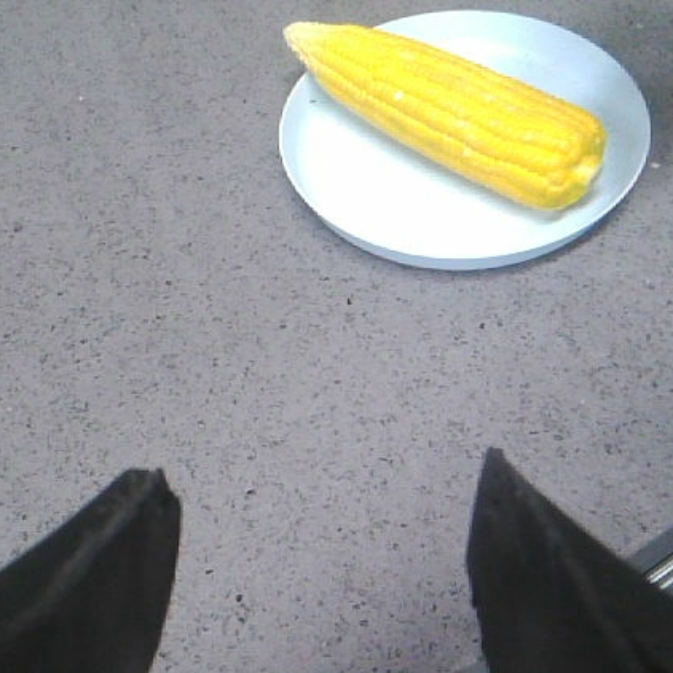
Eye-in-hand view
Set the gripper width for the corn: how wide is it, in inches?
1.8 inches

